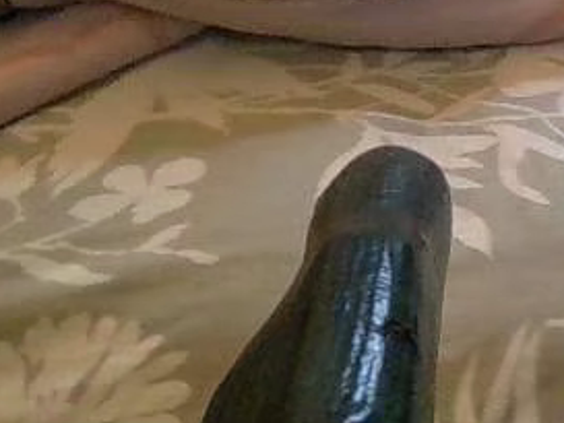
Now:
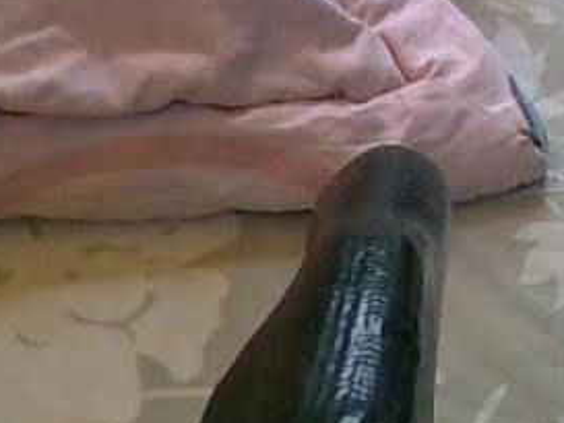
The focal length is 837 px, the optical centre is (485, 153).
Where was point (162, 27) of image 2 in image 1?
out of view
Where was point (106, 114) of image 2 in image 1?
out of view
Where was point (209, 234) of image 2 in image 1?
out of view
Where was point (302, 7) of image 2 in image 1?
out of view
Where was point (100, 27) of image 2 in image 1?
out of view
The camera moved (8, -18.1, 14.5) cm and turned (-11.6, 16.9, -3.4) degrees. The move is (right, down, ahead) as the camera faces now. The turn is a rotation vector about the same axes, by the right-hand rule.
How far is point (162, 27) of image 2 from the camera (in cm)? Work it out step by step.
In image 1: out of view, so can't triangulate
Estimated depth ≈ 28.7 cm
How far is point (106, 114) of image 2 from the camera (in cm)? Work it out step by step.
In image 1: out of view, so can't triangulate
Estimated depth ≈ 28.0 cm
